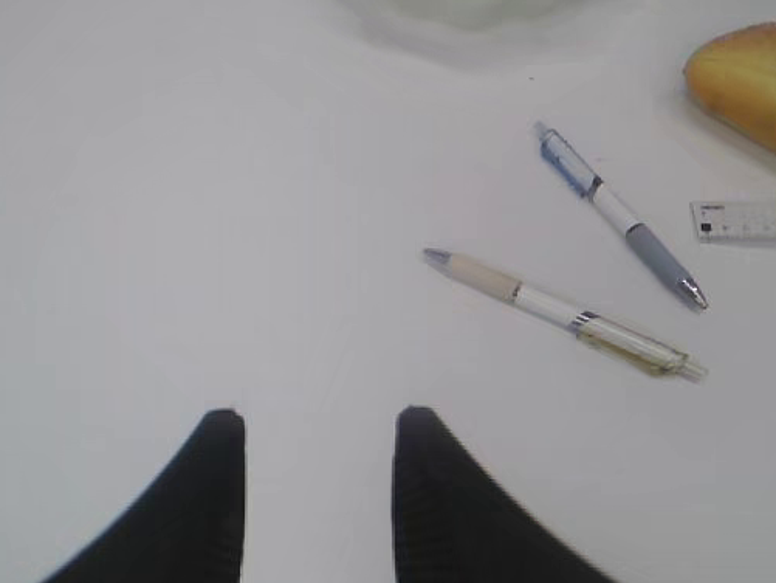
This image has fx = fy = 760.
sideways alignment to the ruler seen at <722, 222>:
9in right.
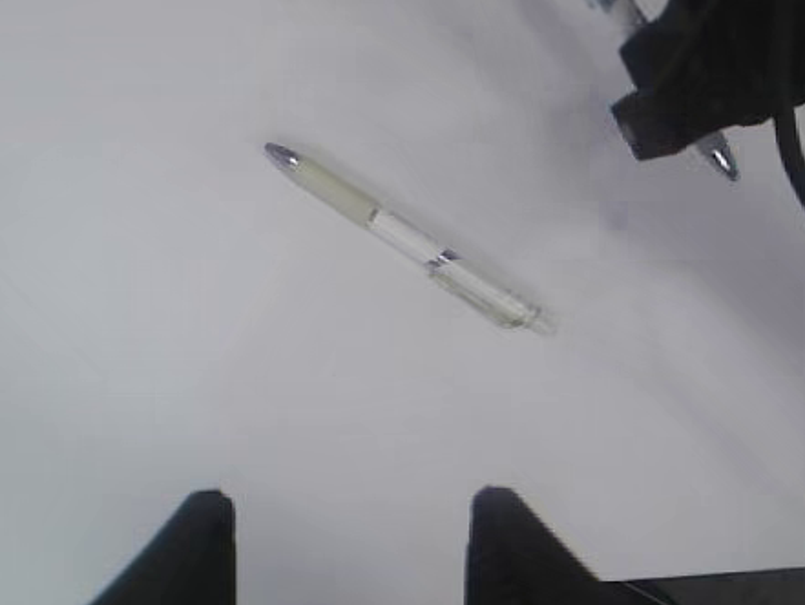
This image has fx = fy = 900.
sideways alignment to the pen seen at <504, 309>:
3in right.
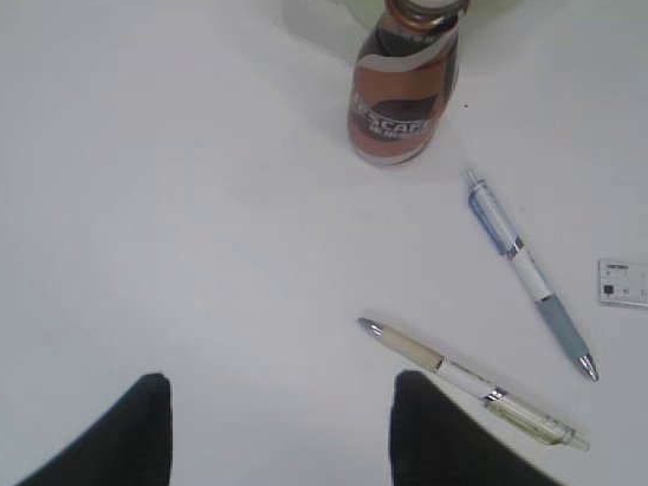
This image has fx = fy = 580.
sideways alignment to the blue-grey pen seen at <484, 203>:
5in right.
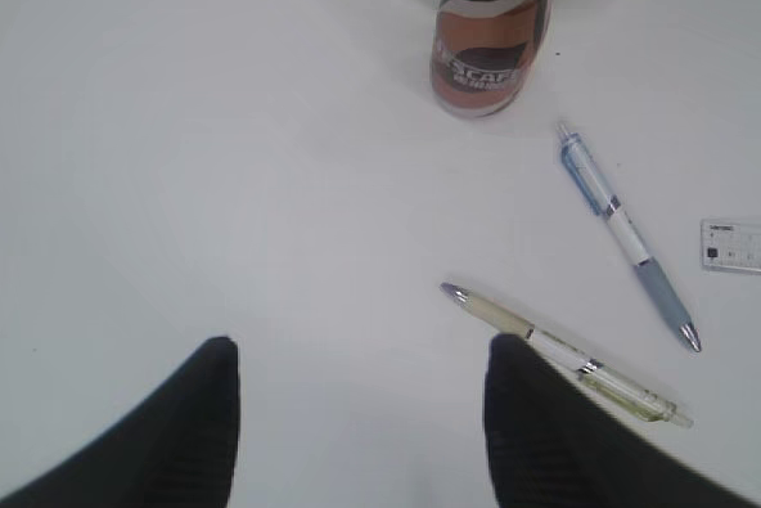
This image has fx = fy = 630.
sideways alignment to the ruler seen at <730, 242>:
8in right.
